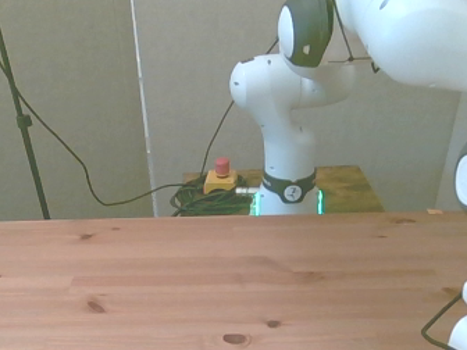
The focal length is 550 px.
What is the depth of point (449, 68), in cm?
58.9
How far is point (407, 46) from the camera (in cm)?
58.5
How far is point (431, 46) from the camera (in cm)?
57.6
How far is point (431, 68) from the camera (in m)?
0.593
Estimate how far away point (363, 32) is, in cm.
64.0
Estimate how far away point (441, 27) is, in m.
0.565
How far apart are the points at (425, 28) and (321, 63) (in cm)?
20.9
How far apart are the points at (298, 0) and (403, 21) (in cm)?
19.2
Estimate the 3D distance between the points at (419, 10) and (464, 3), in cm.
4.9
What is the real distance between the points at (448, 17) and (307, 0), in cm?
20.9
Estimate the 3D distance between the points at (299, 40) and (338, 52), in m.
0.058
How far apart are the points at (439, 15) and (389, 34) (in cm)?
5.1
